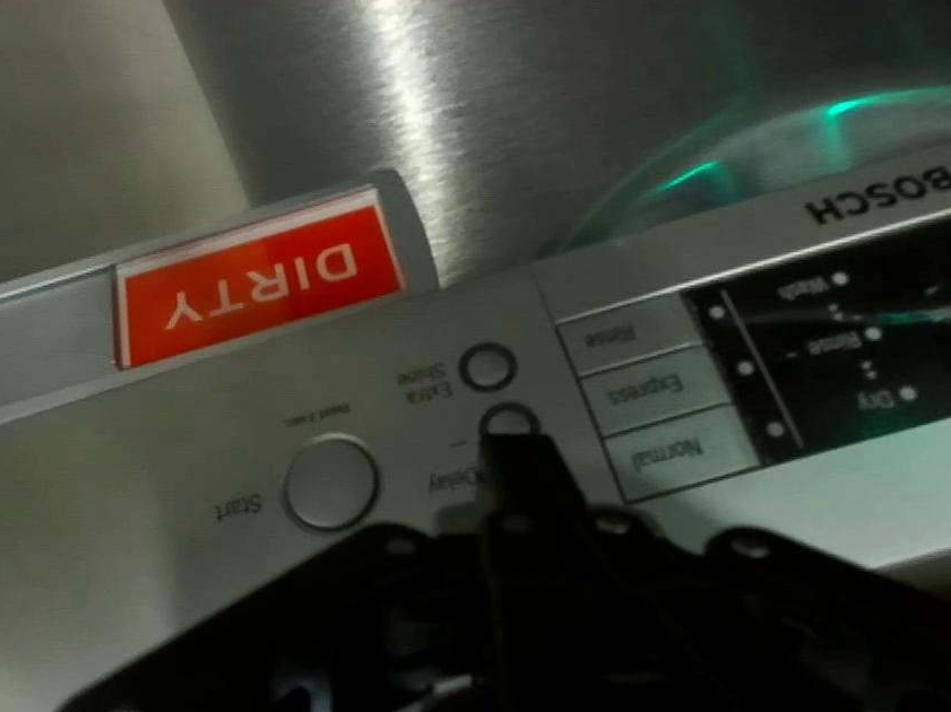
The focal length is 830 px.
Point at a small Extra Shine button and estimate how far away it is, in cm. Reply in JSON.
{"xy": [487, 365], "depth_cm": 19.0}
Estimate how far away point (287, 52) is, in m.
0.297
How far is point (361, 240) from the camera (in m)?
0.230
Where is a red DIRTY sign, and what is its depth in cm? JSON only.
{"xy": [262, 276], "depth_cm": 22.9}
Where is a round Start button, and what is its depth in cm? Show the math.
Position in the image: (331, 482)
Opposite edges: (283, 483), (379, 483)
Span in the image = 379 - 283 = 96 px
Real span ≈ 2.2 cm
Depth = focal length * real span / span in the image = 830 * 2.2 / 96 = 19.0 cm
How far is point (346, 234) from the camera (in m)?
0.232
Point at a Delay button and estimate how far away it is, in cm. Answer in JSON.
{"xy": [511, 419], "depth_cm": 18.3}
